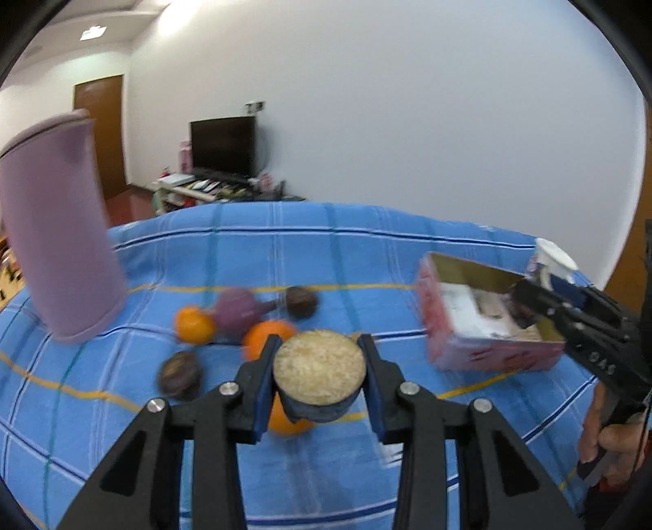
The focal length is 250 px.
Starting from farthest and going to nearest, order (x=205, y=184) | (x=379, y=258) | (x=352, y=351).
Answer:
(x=205, y=184)
(x=379, y=258)
(x=352, y=351)

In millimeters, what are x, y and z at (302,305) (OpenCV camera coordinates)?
(-16, 26, 241)

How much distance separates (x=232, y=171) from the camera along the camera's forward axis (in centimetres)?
162.6

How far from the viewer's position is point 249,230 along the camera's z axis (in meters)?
0.30

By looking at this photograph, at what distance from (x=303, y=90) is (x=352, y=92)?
1.098 feet

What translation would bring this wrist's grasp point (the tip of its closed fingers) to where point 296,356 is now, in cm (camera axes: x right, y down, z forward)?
(-0.9, -0.4, -3.6)

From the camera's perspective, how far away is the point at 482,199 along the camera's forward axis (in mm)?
1032

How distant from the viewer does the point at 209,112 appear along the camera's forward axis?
1.65 meters

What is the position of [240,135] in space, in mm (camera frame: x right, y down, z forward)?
(-543, -985, 1445)

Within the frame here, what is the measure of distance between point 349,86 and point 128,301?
1.46 m

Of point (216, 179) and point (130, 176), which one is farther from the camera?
point (130, 176)

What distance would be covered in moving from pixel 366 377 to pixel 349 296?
7.63 inches

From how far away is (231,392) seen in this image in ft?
0.24

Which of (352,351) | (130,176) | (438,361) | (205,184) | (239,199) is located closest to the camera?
(352,351)

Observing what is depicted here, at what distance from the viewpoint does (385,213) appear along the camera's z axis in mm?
355

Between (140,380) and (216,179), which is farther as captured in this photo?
(216,179)

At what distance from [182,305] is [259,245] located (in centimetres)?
11.9

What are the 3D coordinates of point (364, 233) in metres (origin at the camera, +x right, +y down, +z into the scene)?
(0.061, -0.062, 0.335)

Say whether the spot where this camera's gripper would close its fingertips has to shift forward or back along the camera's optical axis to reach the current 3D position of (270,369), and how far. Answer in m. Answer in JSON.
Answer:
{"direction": "back", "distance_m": 0.039}

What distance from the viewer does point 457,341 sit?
0.609 feet

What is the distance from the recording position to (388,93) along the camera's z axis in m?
1.02

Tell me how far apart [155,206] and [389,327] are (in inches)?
104.37

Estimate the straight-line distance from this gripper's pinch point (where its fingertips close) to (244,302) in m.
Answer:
0.09

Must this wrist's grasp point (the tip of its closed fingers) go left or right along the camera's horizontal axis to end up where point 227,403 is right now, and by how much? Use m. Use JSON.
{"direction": "left", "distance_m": 0.029}

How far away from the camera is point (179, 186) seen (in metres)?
1.72

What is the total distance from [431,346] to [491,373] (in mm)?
81

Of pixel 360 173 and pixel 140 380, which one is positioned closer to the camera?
pixel 140 380
